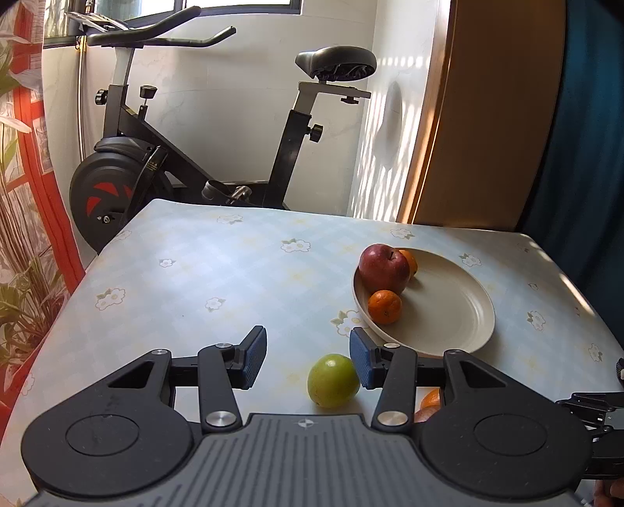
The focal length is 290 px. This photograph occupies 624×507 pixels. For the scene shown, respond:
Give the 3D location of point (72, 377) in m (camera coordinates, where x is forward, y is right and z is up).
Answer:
(0.215, -0.248, -0.120)

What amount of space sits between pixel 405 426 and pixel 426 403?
20.4cm

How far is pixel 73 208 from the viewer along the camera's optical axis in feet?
2.681

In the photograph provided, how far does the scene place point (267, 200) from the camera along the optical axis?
0.878 meters

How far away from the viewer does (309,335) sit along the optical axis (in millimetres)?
308

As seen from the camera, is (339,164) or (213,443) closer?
(213,443)

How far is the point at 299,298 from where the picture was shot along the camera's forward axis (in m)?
0.352

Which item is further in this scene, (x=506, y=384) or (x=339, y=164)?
(x=339, y=164)

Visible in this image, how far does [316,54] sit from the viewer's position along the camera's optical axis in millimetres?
543

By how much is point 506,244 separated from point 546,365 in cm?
32.2

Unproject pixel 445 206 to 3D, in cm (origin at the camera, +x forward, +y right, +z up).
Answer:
(56.3, 29.4, 12.3)

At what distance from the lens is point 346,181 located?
45.49 inches

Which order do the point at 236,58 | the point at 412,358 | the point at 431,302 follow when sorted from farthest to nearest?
1. the point at 236,58
2. the point at 431,302
3. the point at 412,358

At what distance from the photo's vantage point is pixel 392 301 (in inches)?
11.96

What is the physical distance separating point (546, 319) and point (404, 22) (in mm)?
755

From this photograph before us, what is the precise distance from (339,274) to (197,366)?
1.049 ft

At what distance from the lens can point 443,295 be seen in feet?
1.209

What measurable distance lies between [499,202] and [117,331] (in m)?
0.751

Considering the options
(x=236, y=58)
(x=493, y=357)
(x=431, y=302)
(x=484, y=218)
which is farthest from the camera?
(x=236, y=58)

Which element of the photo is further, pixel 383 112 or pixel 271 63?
pixel 271 63

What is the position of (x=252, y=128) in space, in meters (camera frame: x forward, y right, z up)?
(1.001, -0.205, 0.508)

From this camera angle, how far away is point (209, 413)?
2.45 inches

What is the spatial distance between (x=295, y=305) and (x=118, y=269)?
26.1 cm
